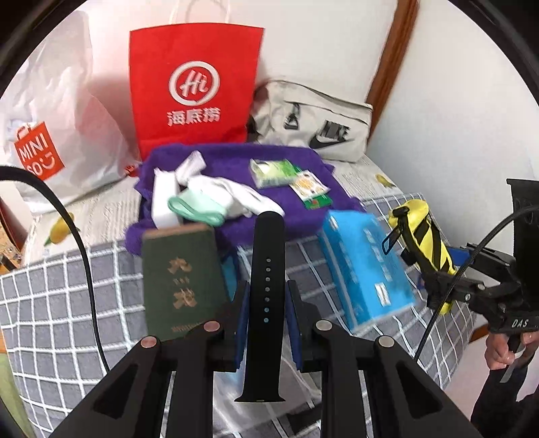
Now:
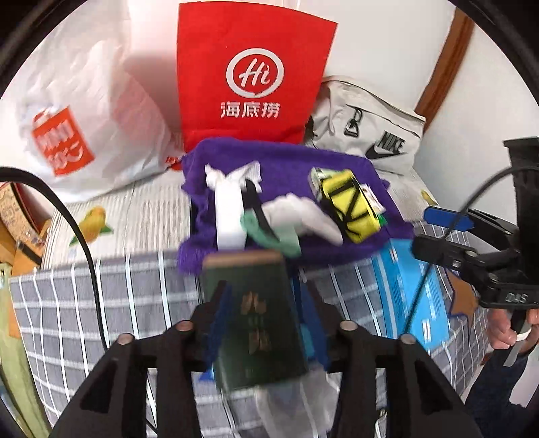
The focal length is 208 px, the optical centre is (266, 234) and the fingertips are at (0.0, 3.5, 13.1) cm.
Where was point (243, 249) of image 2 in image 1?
[178, 226]
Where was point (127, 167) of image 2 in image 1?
[91, 174]
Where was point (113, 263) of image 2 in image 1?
[77, 253]
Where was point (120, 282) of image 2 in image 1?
[82, 268]
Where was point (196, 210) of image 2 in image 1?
[144, 200]
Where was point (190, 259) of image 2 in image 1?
[134, 238]
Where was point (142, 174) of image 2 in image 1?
[104, 180]
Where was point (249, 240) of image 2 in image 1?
[183, 219]
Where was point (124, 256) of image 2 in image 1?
[86, 247]
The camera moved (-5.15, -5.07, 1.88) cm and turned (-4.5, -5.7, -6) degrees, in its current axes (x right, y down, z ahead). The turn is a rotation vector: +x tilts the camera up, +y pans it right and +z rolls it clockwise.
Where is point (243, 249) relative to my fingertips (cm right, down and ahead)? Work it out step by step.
In image 1: (178, 226)
Lens distortion: small
Without the rotation = (178, 226) rotated by (4.5, 5.7, 6) degrees = (203, 202)
Shift in y = 202 - 249 = -47 px
Pixels from centre = 202 - 234 = -32 px
Depth = (focal length * move down - pixels from centre * move ahead) / shift = (208 * (-5.07) - (-32) * 1.88) / (-47) = (-1054.56 - (-60.16)) / (-47) = -994.4 / (-47) = 21.2 cm
Right of the camera = (x - centre x) * depth / focal length = (243 - 266) * 21.2 / 208 = -2.3 cm
Down from the camera = (y - centre y) * depth / focal length = (249 - 234) * 21.2 / 208 = 1.5 cm
Offset = (right, down, depth) - fingertips = (-2.3, 1.5, 21.2) - (0.0, 3.5, 13.1) = (-2.3, -2.0, 8.1) cm
Would closing now pinch that exact spot? no
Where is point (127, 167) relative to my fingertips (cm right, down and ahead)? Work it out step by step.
In image 1: (91, 174)
Lens distortion: too large to triangulate
Depth ~ 23.9 cm
Right of the camera ~ -20.0 cm
Down from the camera ~ -9.6 cm
Offset = (right, down, depth) - fingertips = (-20.0, -9.6, 23.9) - (0.0, 3.5, 13.1) = (-20.0, -13.1, 10.8) cm
Would closing now pinch that exact spot? no
